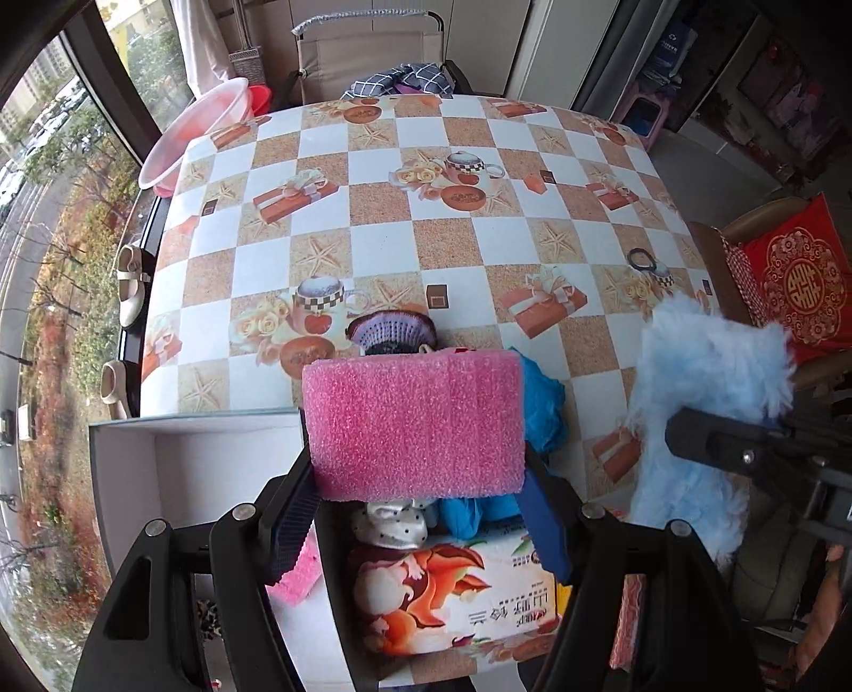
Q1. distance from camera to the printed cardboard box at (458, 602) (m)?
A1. 0.185 metres.

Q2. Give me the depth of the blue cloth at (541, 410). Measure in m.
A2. 0.231 metres.

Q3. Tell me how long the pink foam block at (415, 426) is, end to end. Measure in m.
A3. 0.067 metres.

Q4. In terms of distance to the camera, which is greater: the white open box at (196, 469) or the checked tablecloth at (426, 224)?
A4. The checked tablecloth.

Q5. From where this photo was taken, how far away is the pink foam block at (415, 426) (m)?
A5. 0.096 metres.

